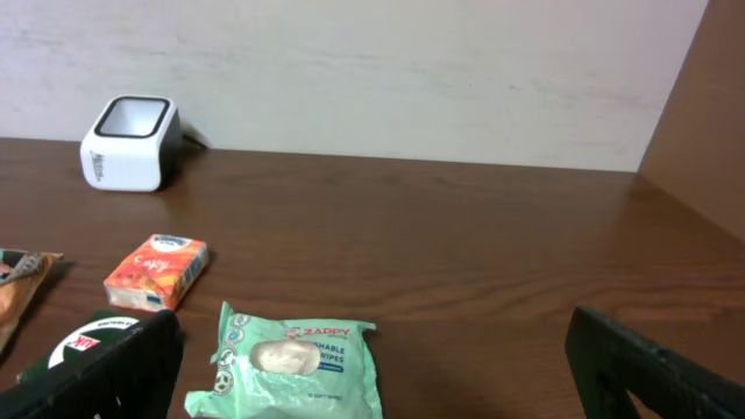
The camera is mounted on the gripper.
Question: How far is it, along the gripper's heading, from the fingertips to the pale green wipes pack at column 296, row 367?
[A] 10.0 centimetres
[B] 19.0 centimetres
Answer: [A] 10.0 centimetres

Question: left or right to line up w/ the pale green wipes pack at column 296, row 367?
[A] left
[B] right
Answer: [A] left

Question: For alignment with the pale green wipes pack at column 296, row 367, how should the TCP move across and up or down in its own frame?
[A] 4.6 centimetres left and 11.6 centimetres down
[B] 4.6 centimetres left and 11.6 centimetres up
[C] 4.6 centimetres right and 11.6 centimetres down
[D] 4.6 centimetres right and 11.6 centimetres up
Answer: [A] 4.6 centimetres left and 11.6 centimetres down

